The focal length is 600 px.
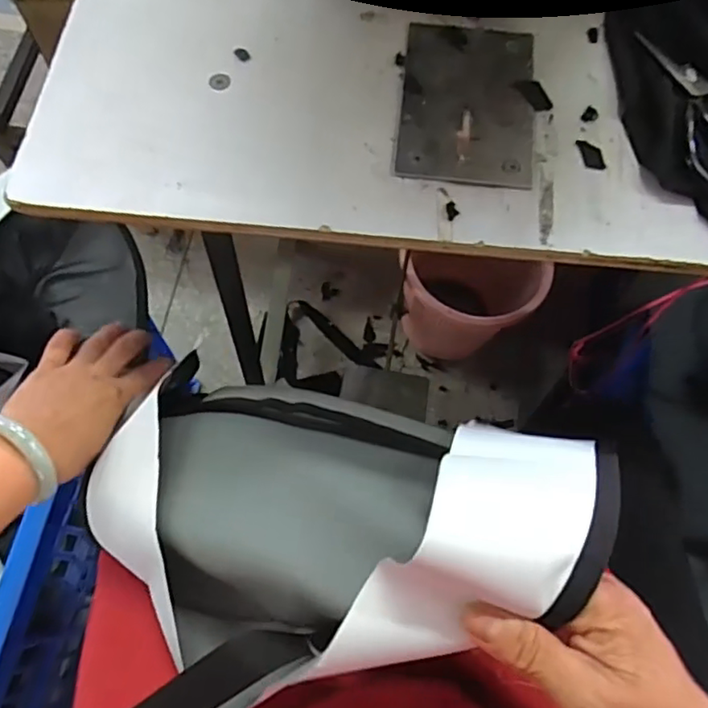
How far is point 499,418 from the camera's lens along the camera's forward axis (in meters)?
1.06

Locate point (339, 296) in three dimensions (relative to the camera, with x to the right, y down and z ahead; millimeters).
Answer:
(-26, -108, 1129)

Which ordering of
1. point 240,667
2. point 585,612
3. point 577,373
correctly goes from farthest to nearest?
point 577,373, point 240,667, point 585,612

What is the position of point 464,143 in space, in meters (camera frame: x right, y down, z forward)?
(0.076, -0.145, 0.416)

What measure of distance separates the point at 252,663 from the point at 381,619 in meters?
0.08

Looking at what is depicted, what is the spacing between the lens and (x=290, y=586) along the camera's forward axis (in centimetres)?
33.5

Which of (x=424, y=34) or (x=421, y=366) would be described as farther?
(x=421, y=366)

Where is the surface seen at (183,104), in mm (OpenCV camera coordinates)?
(-121, -177, 429)

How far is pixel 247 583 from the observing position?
1.137 feet

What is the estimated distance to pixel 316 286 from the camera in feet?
3.71

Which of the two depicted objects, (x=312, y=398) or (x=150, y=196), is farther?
(x=312, y=398)

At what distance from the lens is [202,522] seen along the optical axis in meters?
0.38

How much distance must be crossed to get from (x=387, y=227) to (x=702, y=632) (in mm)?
392

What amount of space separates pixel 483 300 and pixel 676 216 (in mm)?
704

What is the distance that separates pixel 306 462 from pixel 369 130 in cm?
23.3

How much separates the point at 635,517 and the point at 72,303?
1.921 ft

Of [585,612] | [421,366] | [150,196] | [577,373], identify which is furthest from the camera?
[421,366]

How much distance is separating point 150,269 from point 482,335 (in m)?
0.64

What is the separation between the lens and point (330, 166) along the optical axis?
16.26 inches

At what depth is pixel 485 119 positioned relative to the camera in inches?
16.69

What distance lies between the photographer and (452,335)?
1.03m

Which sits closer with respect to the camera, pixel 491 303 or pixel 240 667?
pixel 240 667

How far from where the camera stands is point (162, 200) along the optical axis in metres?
0.40
